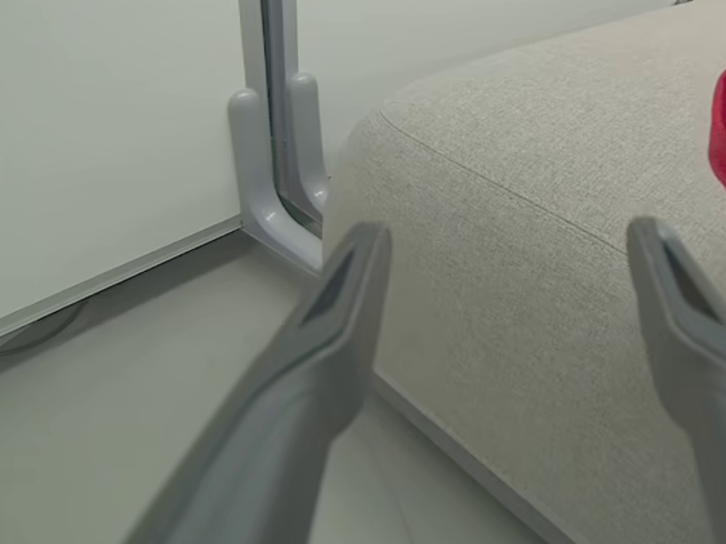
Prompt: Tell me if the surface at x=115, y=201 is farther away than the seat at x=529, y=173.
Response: Yes

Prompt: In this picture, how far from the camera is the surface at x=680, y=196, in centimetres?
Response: ~35.6 centimetres

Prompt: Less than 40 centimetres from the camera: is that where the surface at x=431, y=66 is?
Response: No

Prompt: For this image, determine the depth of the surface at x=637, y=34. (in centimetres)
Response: ~58.7 centimetres

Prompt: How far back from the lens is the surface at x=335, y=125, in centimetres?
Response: ~86.2 centimetres

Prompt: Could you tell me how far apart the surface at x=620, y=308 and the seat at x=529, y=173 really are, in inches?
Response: ~4.4 inches

